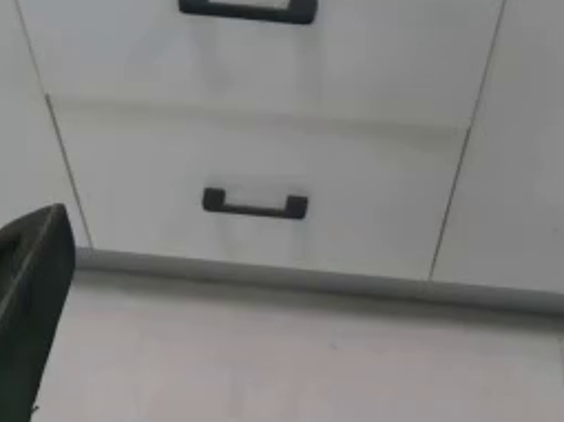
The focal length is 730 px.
Along the viewing direction, how far away is the white drawers @ (x=361, y=54)? Reply in plain English.

The distance between the camera and the white drawers @ (x=361, y=54) comes out to 577 mm.

Of the two, the spot at (x=363, y=155) and the spot at (x=301, y=365), which one is farther back? Reply in plain English.

Of the spot at (x=363, y=155) and the spot at (x=301, y=365), the camera is farther from the spot at (x=301, y=365).

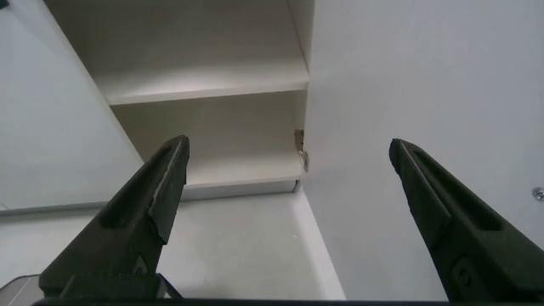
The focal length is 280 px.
Along the viewing direction, how far away is the open shelves @ (x=212, y=85)? Reply in plain English.

The distance between the camera and the open shelves @ (x=212, y=85) comes out to 518 mm.

Of the two, the spot at (x=157, y=98) and the spot at (x=270, y=214), which one is farther back? Reply in plain English.

Of the spot at (x=157, y=98) and the spot at (x=270, y=214), the camera is farther from the spot at (x=270, y=214).

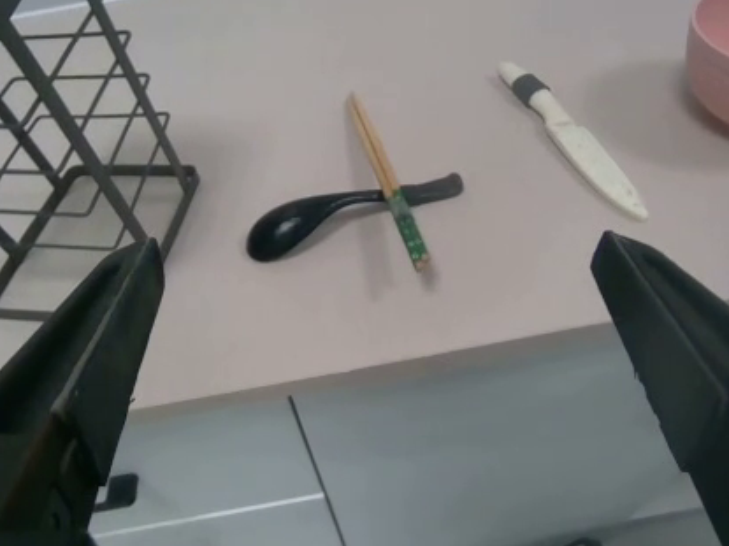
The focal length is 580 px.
Along the viewing direction, how far away is the spot at (x=250, y=227)? Reply in plain English.

The distance between the camera and the spot at (x=250, y=227) comes out to 415 mm.

Of the two, the spoon @ (x=288, y=229) and the spot at (x=281, y=39), which one is farther back? Reply in plain English.

Of the spoon @ (x=288, y=229) and the spot at (x=281, y=39), the camera is farther from the spot at (x=281, y=39).

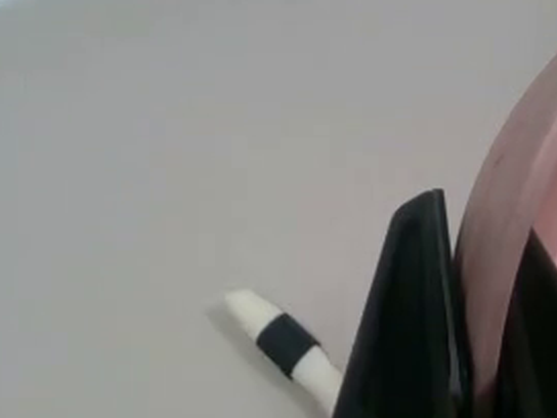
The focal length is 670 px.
Along the viewing direction, how far away is the spot at (x=132, y=257)? Reply in plain English.

The distance between the camera and the spot at (x=132, y=257) comes out to 393 mm.

Of the two, the spot at (x=332, y=27) and the spot at (x=248, y=212), which one is farther back? Reply in plain English.

Of the spot at (x=332, y=27) and the spot at (x=248, y=212), the camera is farther from the spot at (x=332, y=27).

